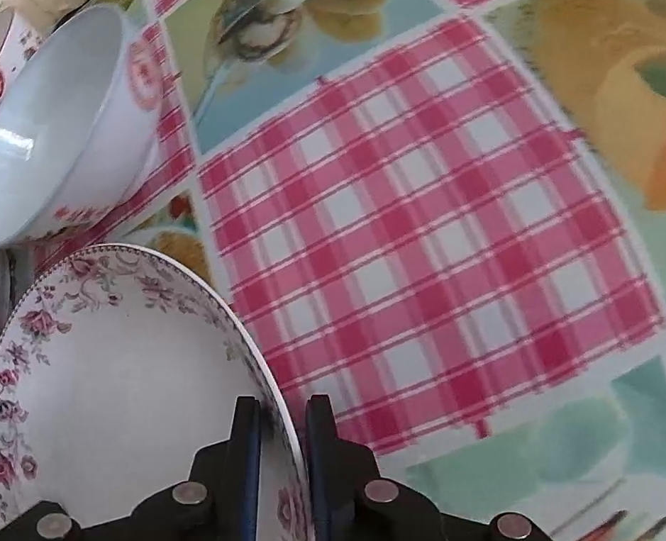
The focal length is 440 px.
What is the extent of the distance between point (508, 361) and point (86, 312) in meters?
0.146

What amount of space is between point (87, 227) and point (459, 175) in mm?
136

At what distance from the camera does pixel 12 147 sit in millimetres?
168

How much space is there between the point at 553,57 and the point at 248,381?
14.6 cm

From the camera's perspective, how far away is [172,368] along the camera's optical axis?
13.3 cm

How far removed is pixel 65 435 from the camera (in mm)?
150

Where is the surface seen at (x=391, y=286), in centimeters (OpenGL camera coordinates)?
(1.7, -0.5, -12.6)

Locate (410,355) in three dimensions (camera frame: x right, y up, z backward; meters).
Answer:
(0.022, -0.023, -0.119)

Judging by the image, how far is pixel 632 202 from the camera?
103mm

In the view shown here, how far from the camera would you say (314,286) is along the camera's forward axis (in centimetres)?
13.5

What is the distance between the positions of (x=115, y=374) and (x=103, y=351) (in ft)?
0.035

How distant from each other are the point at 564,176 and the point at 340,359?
0.086m

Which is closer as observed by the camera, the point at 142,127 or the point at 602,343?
the point at 602,343

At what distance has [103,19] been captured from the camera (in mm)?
141

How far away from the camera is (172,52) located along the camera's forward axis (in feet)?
0.636

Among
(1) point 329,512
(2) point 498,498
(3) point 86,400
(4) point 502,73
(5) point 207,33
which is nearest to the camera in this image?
(1) point 329,512

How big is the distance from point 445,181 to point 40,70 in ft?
0.641

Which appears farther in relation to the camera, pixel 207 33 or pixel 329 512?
pixel 207 33

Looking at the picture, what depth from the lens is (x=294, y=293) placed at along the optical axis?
0.449 feet

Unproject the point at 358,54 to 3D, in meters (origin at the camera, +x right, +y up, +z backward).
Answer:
(0.011, 0.080, -0.149)

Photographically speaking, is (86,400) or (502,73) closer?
(502,73)

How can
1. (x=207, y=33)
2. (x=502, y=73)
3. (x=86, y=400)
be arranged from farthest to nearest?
(x=207, y=33), (x=86, y=400), (x=502, y=73)

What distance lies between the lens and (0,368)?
14.7 cm
